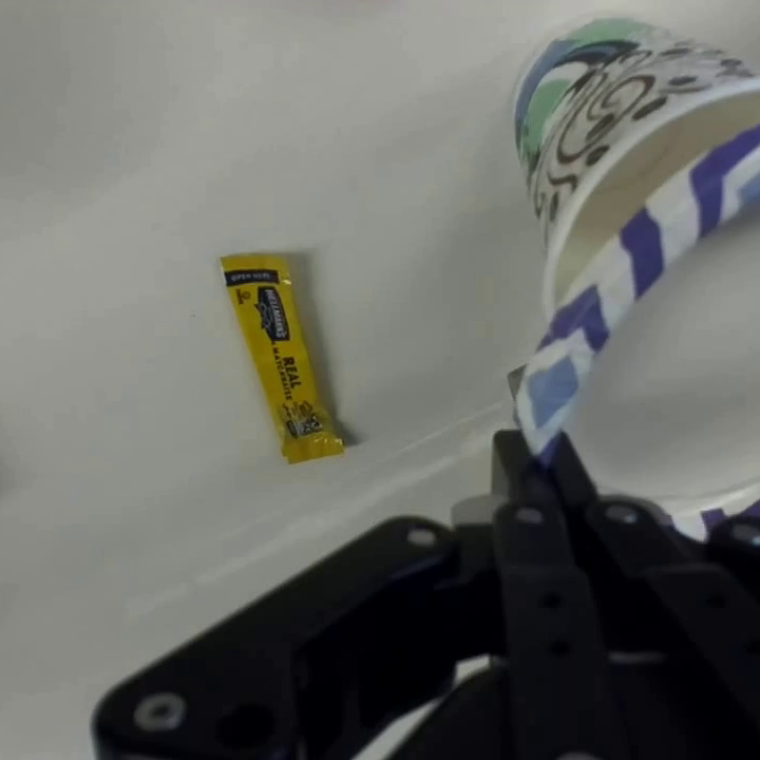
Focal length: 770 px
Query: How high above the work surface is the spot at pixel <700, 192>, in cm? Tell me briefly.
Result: It's 15.8 cm up.
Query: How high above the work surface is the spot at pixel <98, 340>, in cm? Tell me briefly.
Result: Its height is 0.0 cm.
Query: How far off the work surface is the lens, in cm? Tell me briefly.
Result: It's 27.3 cm up.
